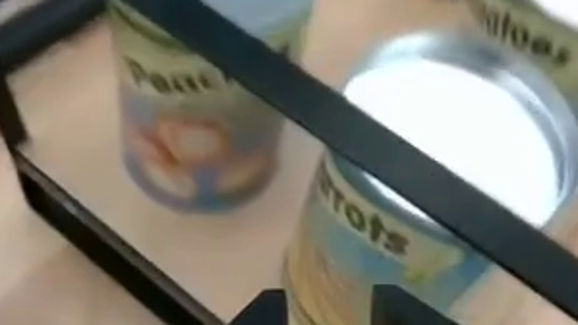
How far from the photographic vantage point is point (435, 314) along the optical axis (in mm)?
92

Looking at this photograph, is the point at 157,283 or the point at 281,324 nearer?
the point at 281,324

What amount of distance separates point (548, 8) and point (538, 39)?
0.046 ft

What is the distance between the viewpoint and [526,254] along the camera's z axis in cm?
10.0

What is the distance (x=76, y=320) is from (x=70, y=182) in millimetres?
59

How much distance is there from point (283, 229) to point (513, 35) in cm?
11.6

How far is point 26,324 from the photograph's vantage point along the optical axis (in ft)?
0.84

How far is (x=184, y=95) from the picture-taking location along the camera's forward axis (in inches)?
7.73

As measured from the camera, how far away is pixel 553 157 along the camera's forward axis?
0.17 meters

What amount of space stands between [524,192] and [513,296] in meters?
0.16

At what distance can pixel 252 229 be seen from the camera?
0.855 feet

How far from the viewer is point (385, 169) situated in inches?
4.23

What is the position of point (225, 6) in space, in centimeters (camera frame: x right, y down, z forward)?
(-1.9, -4.5, 18.3)

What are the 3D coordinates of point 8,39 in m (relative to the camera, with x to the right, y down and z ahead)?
(-0.150, -0.065, 0.333)

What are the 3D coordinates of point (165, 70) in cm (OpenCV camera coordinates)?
(-3.7, -2.7, 18.8)

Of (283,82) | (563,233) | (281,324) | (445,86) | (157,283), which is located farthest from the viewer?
(563,233)

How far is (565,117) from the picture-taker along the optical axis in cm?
17.3

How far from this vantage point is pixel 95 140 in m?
0.29

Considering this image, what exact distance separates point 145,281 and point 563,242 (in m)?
0.21

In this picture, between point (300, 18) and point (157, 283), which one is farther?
point (157, 283)

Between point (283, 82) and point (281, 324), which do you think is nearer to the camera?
point (281, 324)

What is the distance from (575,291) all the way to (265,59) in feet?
0.22

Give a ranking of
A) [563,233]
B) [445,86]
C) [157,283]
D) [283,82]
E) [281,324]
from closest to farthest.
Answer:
[281,324], [283,82], [445,86], [157,283], [563,233]
